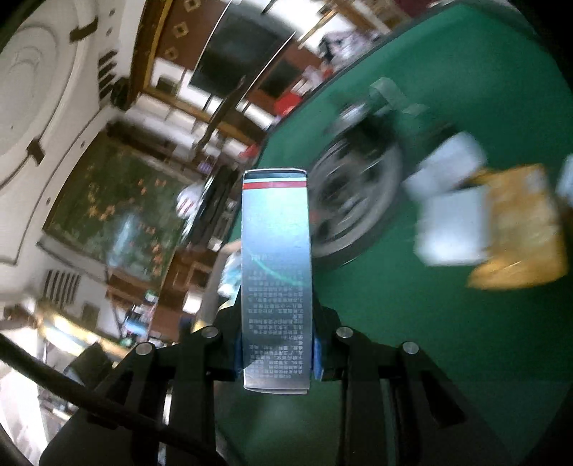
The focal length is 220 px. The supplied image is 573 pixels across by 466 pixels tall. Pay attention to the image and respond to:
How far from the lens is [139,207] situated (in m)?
2.627

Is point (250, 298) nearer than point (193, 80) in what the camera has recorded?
Yes

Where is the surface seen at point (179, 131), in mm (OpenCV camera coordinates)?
(-1415, -1522, 2757)

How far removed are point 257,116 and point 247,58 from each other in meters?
0.851

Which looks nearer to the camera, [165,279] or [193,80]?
[193,80]

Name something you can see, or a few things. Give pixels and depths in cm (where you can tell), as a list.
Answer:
- white block [451,229]: 10.6 cm
- disc [355,201]: 22.7 cm
- yellow pouch [519,229]
- silver box [275,280]: 8.8 cm

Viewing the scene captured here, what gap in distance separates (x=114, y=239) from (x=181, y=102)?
2003mm

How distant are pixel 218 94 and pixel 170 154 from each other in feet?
4.613

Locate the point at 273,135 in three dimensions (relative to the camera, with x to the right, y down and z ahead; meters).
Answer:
(-0.010, -0.329, 0.673)

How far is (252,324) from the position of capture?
0.276 ft

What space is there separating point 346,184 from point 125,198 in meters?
3.175

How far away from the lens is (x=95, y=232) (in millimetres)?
2239

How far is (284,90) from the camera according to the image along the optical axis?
1.968 m

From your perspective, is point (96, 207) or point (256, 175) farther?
point (96, 207)

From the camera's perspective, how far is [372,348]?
6.5 centimetres

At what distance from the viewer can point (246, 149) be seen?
2.625 m

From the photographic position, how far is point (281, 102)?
202.7 centimetres

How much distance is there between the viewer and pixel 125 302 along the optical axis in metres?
2.359
